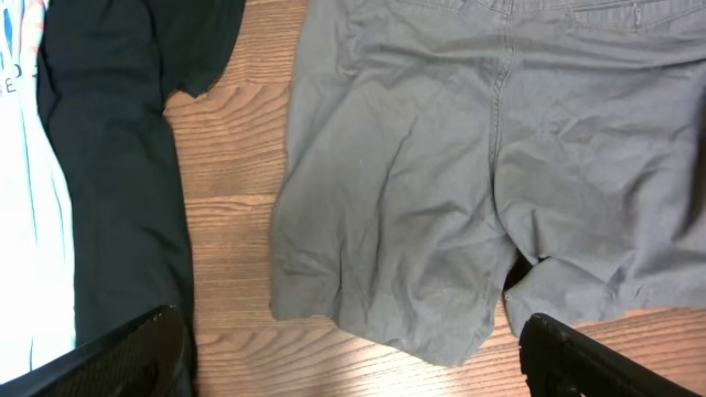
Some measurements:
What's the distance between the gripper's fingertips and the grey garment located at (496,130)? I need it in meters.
0.358 m.
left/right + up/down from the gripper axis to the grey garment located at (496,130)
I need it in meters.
0.158 m to the right, 0.034 m down.
